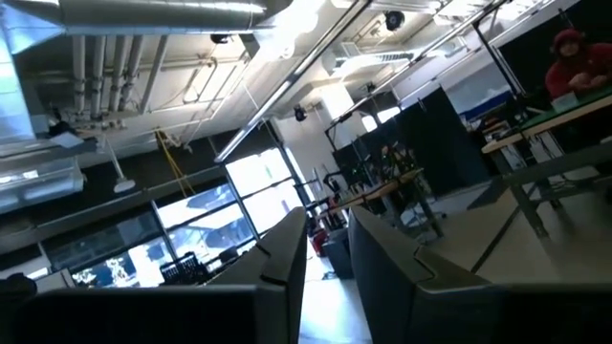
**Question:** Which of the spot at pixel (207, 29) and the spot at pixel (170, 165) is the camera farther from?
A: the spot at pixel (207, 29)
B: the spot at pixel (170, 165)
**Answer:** B

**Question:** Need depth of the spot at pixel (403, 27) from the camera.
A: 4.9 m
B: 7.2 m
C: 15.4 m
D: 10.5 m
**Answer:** A

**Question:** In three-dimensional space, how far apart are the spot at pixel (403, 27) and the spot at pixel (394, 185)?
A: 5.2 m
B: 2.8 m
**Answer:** B

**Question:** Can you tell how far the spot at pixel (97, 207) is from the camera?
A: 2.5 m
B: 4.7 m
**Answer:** B

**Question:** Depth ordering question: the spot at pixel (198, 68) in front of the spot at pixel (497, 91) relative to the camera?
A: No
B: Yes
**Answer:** B

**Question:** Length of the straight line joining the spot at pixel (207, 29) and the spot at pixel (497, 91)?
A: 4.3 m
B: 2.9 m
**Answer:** A

